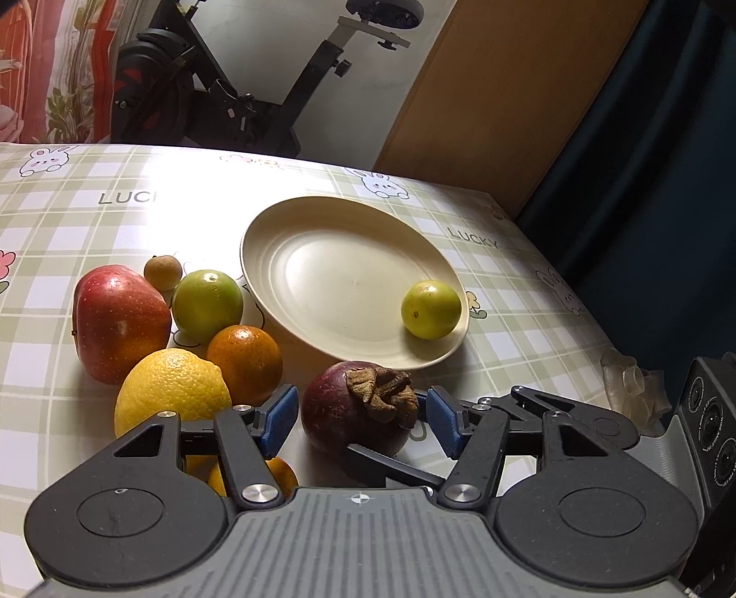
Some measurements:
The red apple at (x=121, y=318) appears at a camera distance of 135 mm.
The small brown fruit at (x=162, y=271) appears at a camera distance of 204 mm.
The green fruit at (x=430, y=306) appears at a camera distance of 251 mm.
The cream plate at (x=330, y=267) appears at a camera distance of 292 mm.
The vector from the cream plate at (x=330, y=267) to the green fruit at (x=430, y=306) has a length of 94 mm.
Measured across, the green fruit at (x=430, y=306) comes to 45 mm.
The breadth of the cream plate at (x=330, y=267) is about 190 mm.
